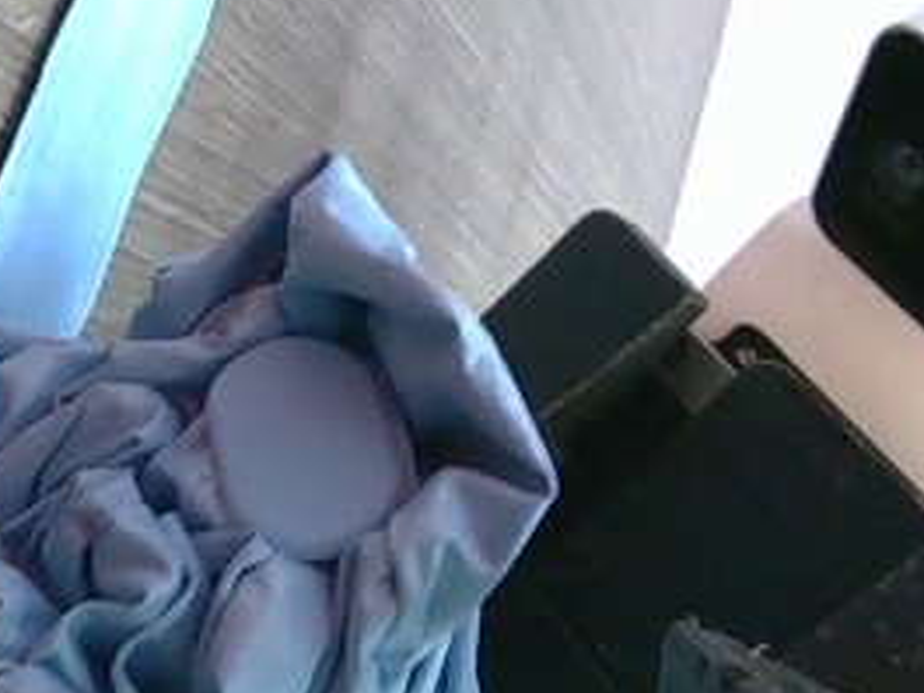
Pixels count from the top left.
1. In a camera coordinate system whose z axis points into the scene, would the round cap at (313,442) sit at a higher z than the flat blue closure strap at (110,92)?
no
2. Of the statements the canopy at (180,684) is nearer or the flat blue closure strap at (110,92) is nearer, regarding closeness to the lens, which one holds?
the canopy is nearer
3. Putting the flat blue closure strap at (110,92) and the round cap at (313,442) in a lunchbox without changing their sideways order in the image, on which side does the flat blue closure strap at (110,92) end up: left or right?
left
